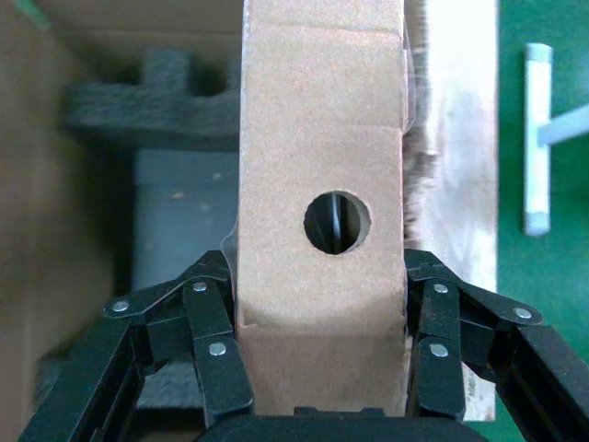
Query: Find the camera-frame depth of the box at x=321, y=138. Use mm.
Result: approx. 124 mm
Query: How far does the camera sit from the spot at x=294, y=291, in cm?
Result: approx. 12.1 cm
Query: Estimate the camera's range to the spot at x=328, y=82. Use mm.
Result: approx. 125 mm
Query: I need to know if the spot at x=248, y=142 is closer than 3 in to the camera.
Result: nope
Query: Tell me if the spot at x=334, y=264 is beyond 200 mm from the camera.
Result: nope
